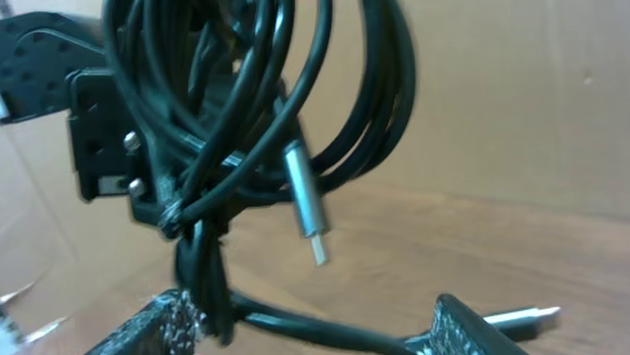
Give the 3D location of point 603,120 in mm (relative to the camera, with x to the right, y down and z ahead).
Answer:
(412, -81, 584)

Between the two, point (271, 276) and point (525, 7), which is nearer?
point (525, 7)

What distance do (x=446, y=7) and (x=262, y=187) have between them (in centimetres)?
67.6

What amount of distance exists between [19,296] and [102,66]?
32.03 inches

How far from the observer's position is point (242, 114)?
111mm

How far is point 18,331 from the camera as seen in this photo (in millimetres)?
844

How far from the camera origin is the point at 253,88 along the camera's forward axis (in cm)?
10.8

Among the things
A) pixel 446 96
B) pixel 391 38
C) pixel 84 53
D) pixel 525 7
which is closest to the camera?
pixel 391 38

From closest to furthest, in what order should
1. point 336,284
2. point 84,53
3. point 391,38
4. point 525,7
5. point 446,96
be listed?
point 391,38, point 84,53, point 525,7, point 336,284, point 446,96

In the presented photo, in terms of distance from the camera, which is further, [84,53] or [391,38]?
[84,53]

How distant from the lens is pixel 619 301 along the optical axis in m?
0.50

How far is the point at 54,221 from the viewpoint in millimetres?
857

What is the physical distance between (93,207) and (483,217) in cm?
79.1

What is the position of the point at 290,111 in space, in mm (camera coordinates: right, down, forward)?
(-6, -17, 110)

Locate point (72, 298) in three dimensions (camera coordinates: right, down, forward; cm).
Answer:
(-51.1, 25.5, 89.1)

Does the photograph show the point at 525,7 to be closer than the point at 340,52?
Yes

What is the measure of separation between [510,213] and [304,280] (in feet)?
1.24

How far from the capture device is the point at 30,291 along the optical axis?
84.6 cm

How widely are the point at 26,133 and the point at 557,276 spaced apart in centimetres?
94.8

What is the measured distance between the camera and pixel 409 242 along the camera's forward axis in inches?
29.31

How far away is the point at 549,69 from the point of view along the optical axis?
60.8 cm

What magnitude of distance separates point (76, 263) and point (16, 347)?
187 millimetres

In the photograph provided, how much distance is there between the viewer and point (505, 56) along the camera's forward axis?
64.8 cm
